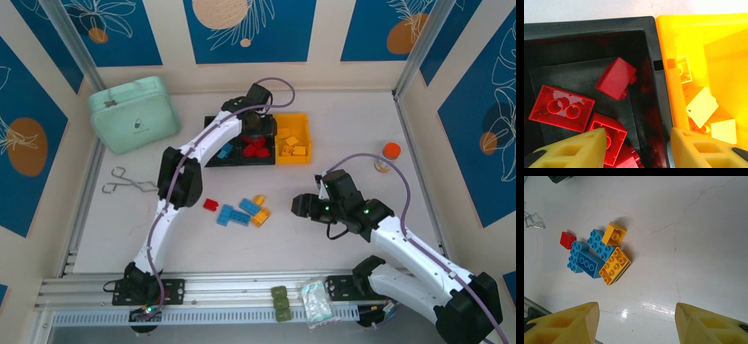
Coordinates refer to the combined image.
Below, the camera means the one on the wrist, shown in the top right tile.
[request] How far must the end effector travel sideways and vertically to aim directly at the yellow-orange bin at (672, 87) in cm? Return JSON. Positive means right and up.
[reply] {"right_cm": 2.4, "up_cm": 2.8}
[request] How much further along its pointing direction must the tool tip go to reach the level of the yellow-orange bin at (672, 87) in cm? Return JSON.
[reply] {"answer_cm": 1.7}
